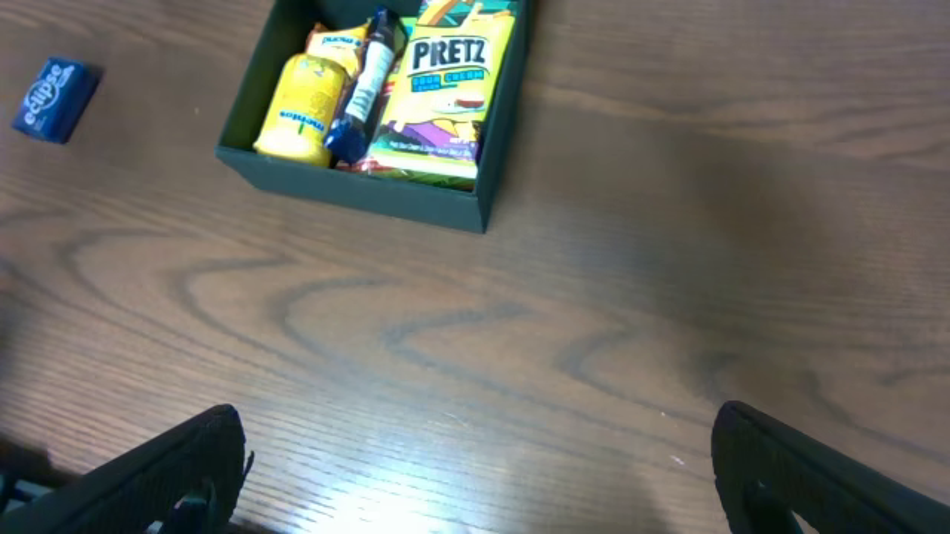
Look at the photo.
Q1. how big is the blue packet at <67, 80> lengthwise
Measure in meters.
A1. Approximately 0.079 m

Q2. Ranking the box at <440, 206> and the blue packet at <67, 80> by distance from the camera, which comes out farther?
A2. The blue packet

